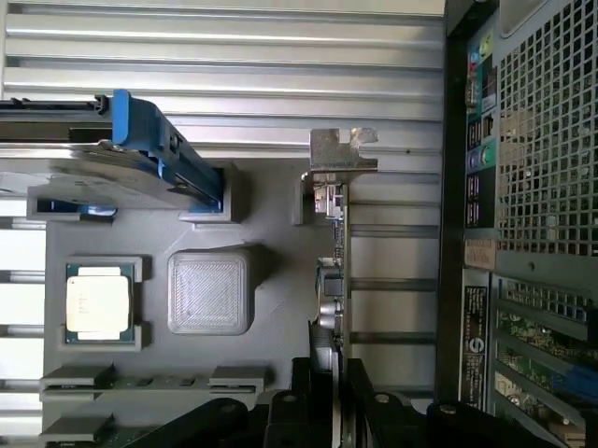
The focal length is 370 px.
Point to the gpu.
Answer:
[334, 272]

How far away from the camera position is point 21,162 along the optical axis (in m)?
0.125

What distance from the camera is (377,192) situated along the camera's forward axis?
27.5 cm

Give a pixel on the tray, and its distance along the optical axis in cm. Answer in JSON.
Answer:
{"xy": [271, 308], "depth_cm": 26.6}

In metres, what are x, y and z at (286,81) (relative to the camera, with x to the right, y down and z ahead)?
(-0.009, -0.111, 0.276)

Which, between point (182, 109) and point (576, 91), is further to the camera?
point (182, 109)

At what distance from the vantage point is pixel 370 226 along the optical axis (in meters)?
0.274

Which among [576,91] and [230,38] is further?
[230,38]

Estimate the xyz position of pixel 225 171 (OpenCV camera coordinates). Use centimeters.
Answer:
(-4.5, -3.6, 22.9)

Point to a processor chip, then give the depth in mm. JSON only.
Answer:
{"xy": [97, 301], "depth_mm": 248}

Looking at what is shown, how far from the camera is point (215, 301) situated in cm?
12.3

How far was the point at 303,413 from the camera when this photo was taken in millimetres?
89

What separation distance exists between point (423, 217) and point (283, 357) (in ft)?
0.478

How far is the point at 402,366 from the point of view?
0.271m

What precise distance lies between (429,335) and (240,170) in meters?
0.185

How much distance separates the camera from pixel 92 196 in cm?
20.3

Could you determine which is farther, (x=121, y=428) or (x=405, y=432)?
(x=121, y=428)

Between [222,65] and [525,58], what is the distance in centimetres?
19.8

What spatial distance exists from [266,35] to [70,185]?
186 mm

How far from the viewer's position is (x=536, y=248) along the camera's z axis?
179mm

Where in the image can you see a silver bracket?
(341, 154)
